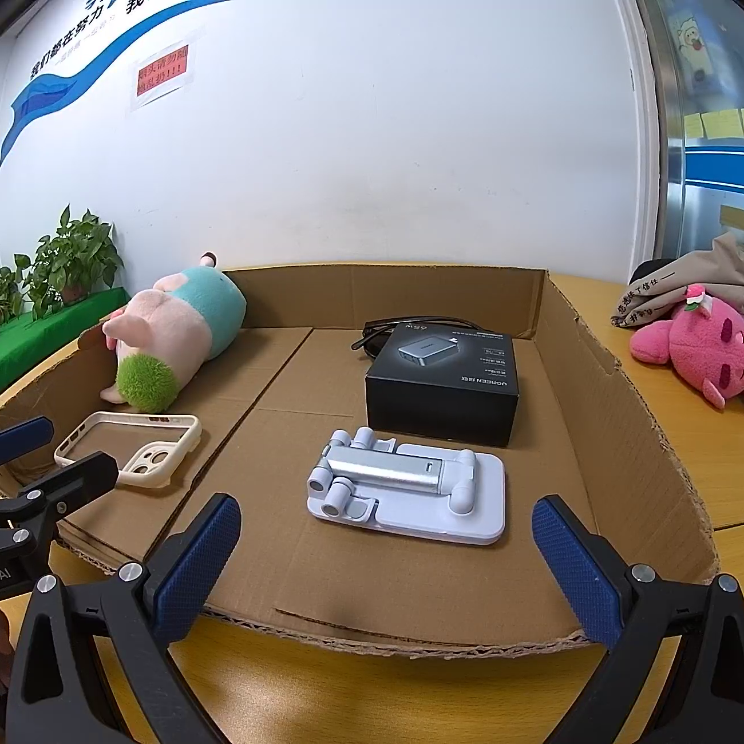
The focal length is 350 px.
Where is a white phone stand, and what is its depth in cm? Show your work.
Pixel: (409, 493)
Edges: (314, 467), (506, 508)
Span in pixels = sqrt((506 - 314)^2 + (508 - 467)^2) = 196 px
Actual span ≈ 10.8 cm
Distance = focal length * actual span / span in pixels = 350 * 10.8 / 196 = 19.3 cm
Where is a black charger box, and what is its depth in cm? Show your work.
Pixel: (443, 383)
Edges: (367, 371), (519, 391)
Span in pixels = sqrt((519 - 367)^2 + (391 - 371)^2) = 153 px
Actual span ≈ 10.1 cm
Distance = focal length * actual span / span in pixels = 350 * 10.1 / 153 = 23.1 cm
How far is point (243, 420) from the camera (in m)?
0.269
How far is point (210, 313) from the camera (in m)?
0.312
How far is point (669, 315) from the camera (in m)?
0.410
